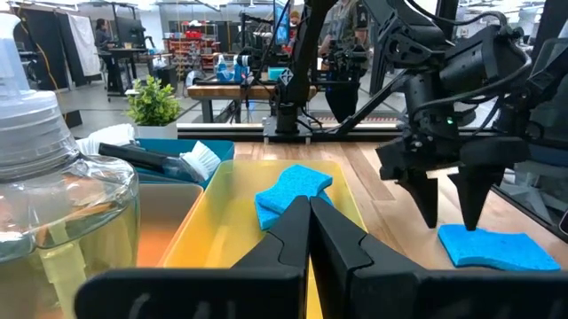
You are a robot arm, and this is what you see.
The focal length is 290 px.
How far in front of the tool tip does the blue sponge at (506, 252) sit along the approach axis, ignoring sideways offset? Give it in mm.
Something like 194 mm.
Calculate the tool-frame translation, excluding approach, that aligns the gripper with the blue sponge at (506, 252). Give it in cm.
The gripper should go 25.9 cm right and 16.8 cm down.
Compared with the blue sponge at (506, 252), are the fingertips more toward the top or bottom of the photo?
The fingertips are nearer the top of the photo than the blue sponge at (506, 252).
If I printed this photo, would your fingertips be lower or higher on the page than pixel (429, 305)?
In the photo, the fingertips appear higher than pixel (429, 305).
